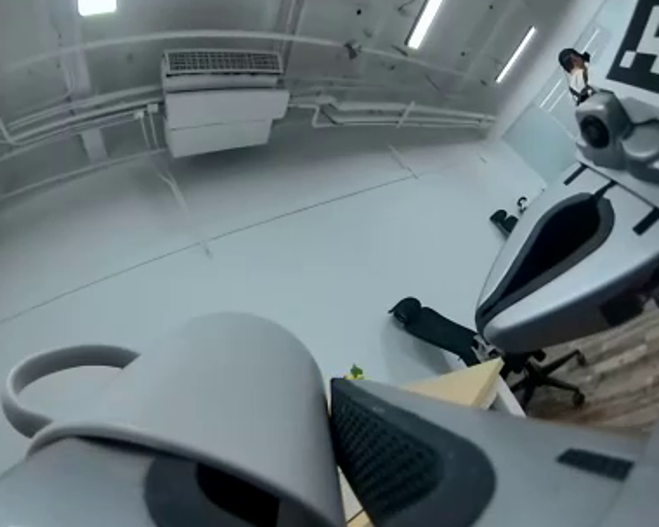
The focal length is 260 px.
Operator: Tell me the distance from the camera to point [351, 240].
Robot: approx. 2.10 metres
Operator: Tell me the distance from the camera to point [496, 44].
Robot: approx. 3.10 metres
Operator: Tell me the distance from the camera to point [484, 71].
Robot: approx. 3.58 metres
